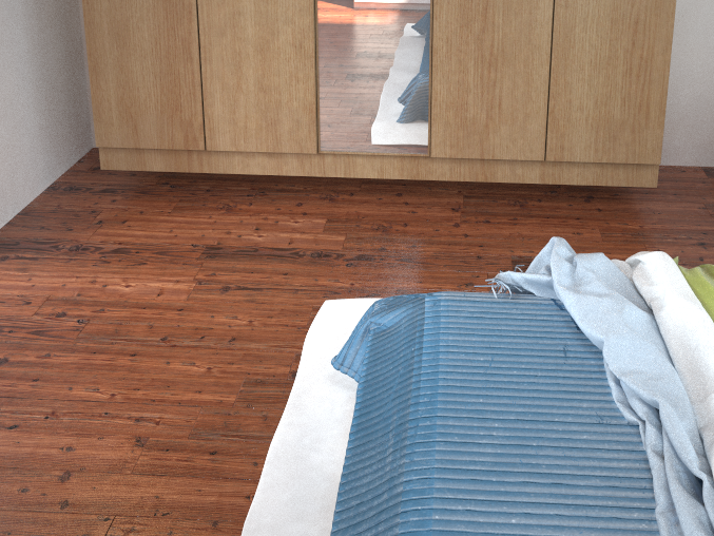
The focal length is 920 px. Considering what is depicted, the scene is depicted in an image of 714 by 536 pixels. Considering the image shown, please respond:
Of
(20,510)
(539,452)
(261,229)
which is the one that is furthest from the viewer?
(261,229)

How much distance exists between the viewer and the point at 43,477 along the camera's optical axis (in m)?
2.31

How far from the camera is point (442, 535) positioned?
1.68 meters

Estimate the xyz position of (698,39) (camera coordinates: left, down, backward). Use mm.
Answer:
(-1462, -962, -3765)

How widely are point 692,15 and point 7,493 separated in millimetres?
3072

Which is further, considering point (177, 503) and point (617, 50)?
point (617, 50)

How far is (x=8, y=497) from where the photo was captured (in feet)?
7.40

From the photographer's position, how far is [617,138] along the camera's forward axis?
3.40 m

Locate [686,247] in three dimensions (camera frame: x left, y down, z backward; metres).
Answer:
(-1.19, -0.07, -3.31)

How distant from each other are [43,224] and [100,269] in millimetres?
487

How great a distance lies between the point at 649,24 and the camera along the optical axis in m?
3.19

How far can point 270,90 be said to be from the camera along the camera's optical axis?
347cm

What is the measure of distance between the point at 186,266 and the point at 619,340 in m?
1.67

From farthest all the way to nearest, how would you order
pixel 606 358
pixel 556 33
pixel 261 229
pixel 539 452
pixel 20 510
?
1. pixel 261 229
2. pixel 556 33
3. pixel 20 510
4. pixel 606 358
5. pixel 539 452

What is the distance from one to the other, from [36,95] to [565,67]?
2.09 m

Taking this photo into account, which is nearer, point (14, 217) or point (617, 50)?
point (617, 50)

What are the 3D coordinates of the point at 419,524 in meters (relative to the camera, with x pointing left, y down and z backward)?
(-0.11, 0.44, -1.71)

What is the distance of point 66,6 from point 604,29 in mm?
2265

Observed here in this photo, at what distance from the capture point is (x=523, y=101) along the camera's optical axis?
338 cm

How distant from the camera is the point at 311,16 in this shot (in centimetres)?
332

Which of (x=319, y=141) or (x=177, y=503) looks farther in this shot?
(x=319, y=141)

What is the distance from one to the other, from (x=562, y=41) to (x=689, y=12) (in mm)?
843

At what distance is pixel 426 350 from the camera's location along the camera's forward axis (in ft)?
7.21
